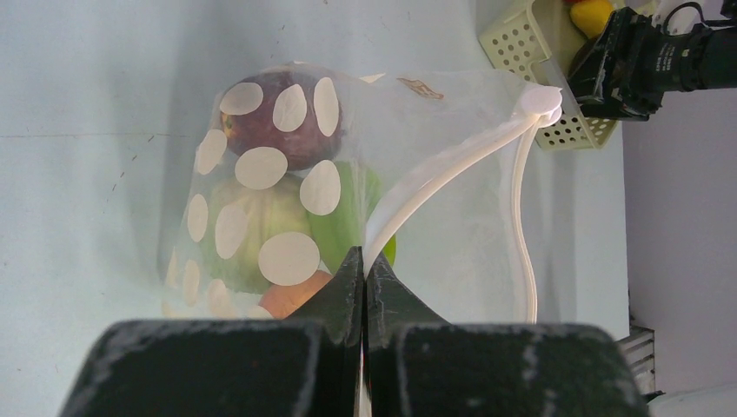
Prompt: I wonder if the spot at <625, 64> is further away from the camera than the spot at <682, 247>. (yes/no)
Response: No

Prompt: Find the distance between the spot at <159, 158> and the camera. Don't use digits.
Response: Thirty centimetres

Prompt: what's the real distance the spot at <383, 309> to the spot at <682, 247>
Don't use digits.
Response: Eighty centimetres

